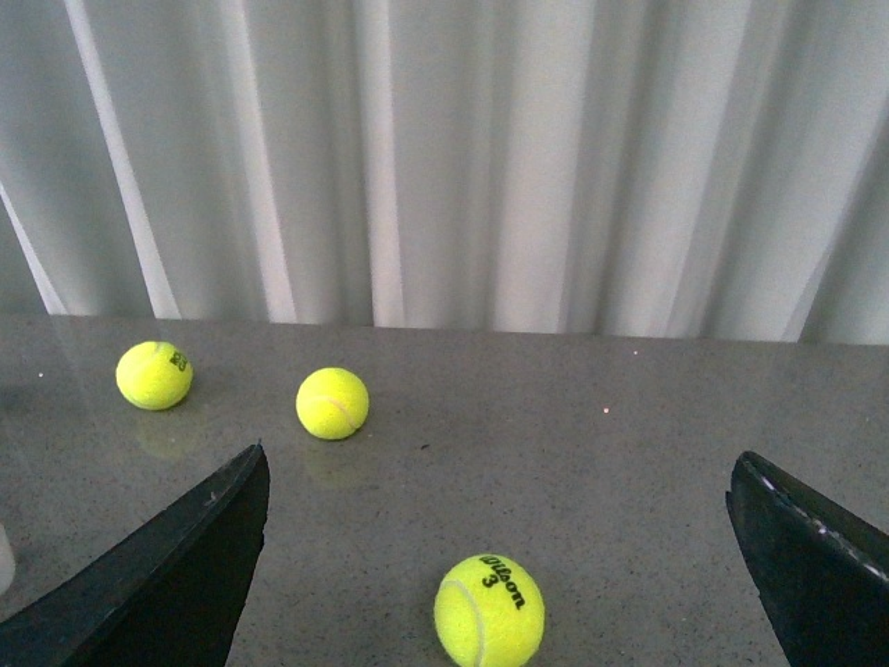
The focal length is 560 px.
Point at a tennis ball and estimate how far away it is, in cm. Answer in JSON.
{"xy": [489, 600], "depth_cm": 31.8}
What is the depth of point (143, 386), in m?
0.53
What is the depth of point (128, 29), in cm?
54.9
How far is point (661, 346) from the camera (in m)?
0.70
